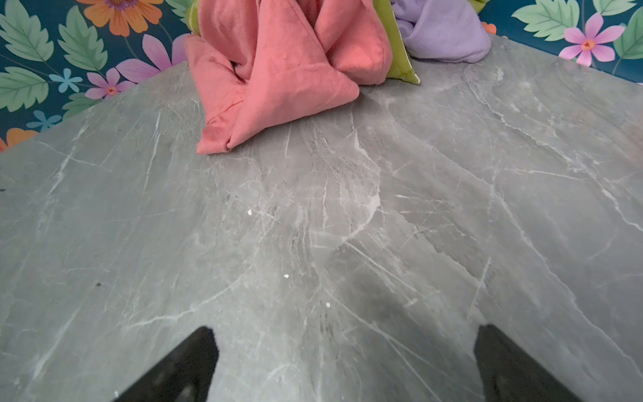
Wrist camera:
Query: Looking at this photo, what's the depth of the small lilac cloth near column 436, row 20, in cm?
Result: approximately 27.6 centimetres
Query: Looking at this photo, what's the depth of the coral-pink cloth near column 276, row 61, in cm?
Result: approximately 24.2 centimetres
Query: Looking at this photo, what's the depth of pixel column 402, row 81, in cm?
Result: approximately 31.7 centimetres
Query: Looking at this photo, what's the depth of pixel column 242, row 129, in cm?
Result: approximately 26.5 centimetres
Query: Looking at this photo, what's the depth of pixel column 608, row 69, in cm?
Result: approximately 29.5 centimetres
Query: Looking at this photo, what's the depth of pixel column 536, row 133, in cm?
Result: approximately 24.7 centimetres
